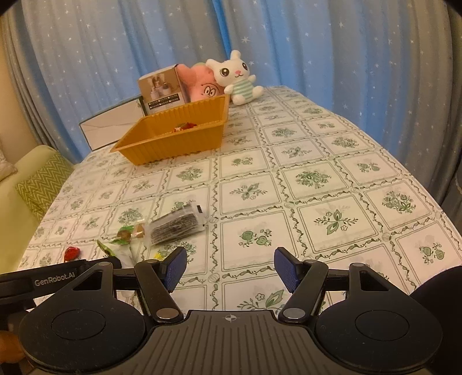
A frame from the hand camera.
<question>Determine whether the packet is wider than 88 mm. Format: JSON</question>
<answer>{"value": false}</answer>
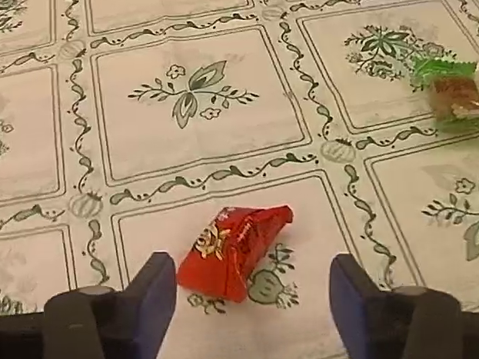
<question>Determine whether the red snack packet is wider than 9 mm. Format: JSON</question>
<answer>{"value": true}</answer>
